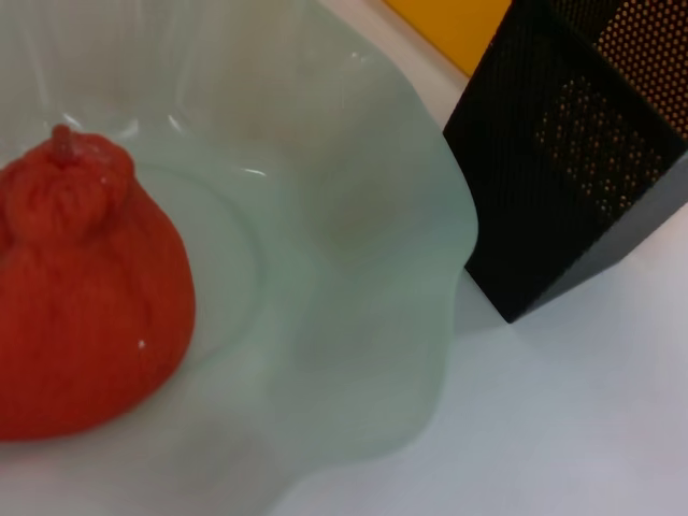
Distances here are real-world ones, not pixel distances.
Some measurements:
I want to know how far point 294,80 is from point 142,192.
0.10 meters
the depth at point 142,192?
It's 0.20 meters away.
I need to know which of point 29,492 and point 294,80 is farther from the camera.
It would be point 294,80.
Has point 209,98 got more than 0.2 meters of space between it and the camera?
Yes
Please report how much more distance separates the camera from point 27,84 than from point 61,392.
0.07 meters farther.
